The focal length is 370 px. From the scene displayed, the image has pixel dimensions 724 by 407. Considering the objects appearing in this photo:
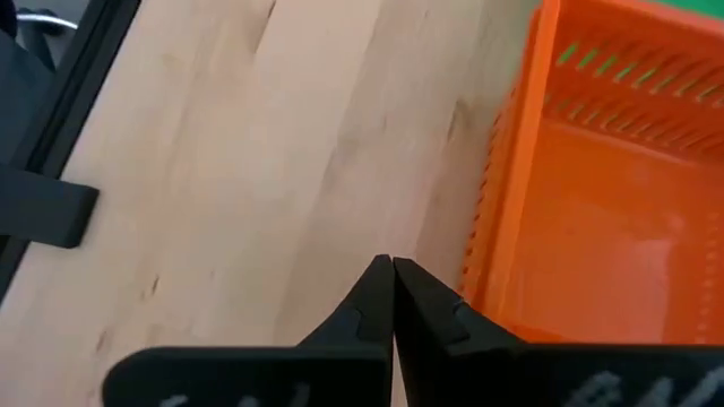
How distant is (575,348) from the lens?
36 millimetres

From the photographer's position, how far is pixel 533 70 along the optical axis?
9.9 cm

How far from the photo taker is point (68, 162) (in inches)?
5.81

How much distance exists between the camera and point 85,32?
0.509 ft

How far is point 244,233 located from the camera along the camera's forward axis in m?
0.148

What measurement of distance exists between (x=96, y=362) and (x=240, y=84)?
0.404 feet

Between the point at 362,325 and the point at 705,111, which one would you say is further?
the point at 705,111

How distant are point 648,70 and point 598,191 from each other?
5.4 cm

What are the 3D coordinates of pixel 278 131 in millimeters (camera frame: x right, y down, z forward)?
(-34, -32, 155)

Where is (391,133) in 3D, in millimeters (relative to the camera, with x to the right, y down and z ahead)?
(14, -32, 158)

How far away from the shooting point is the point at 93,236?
144 millimetres

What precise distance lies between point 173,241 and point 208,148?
40 mm

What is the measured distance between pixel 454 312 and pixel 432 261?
8.1 centimetres

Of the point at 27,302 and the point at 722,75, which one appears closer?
the point at 722,75

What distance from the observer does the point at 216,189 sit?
15.0 cm

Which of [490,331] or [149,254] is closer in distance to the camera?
[490,331]

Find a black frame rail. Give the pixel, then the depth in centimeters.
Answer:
(46,209), 14.0 centimeters

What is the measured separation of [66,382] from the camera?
0.136m

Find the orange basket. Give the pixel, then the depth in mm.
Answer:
(611, 226), 157 mm
